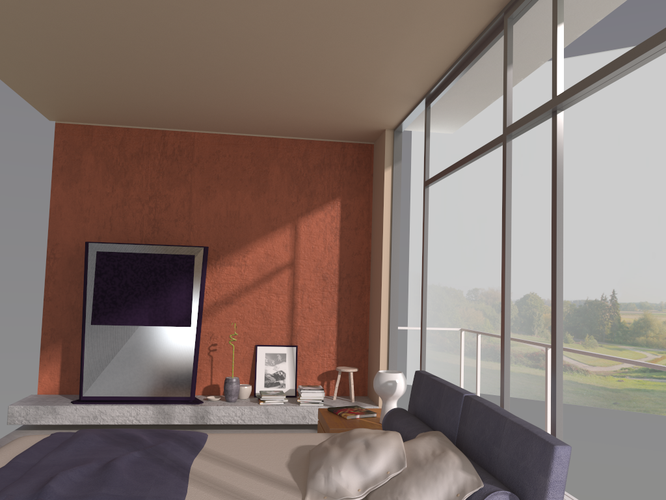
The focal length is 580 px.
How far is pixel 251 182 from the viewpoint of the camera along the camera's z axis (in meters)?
6.44

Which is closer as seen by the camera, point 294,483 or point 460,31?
point 294,483

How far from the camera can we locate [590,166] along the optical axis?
68.3 feet

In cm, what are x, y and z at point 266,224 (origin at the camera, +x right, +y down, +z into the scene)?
(-74, -28, 644)

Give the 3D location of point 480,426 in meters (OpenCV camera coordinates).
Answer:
(0.65, 0.77, 2.52)

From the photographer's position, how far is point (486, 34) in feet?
12.3

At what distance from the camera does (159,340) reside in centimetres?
576

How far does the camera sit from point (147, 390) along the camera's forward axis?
5679 millimetres

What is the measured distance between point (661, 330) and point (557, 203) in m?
19.4

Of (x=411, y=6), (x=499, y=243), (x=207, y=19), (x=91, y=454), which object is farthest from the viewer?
(x=499, y=243)

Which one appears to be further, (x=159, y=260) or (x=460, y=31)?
(x=159, y=260)

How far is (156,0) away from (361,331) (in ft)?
13.5

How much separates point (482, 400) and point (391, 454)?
495 millimetres

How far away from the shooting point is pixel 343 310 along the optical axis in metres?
6.49

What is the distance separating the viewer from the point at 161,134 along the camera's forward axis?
6339 mm

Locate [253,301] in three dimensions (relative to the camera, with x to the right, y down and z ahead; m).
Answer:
(-0.88, 0.57, 6.36)

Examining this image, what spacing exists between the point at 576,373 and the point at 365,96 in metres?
18.5

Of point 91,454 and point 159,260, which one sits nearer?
point 91,454

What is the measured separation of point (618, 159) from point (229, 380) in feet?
61.8

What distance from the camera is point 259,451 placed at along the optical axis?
308 cm

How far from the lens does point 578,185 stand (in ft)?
68.8

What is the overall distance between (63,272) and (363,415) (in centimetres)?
382

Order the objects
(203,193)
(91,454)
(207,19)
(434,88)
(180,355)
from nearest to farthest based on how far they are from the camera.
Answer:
(91,454) < (207,19) < (434,88) < (180,355) < (203,193)
